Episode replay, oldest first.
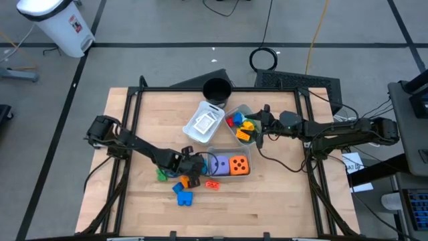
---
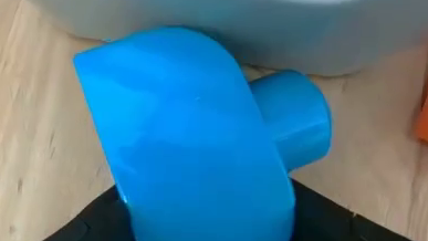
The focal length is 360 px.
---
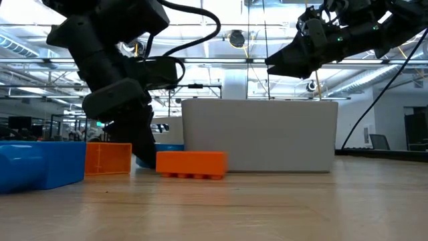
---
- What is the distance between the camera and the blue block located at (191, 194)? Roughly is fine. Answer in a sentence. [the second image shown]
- It's about 3 inches away.
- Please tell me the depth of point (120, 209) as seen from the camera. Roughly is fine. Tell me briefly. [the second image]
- Around 3 inches.
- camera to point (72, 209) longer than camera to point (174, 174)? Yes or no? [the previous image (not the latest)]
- Yes.
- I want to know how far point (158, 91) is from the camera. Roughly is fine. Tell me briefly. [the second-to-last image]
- Approximately 3 inches.
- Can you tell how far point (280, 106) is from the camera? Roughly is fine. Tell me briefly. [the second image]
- 4 inches or so.
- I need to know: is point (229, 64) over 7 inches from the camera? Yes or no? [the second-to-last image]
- No.
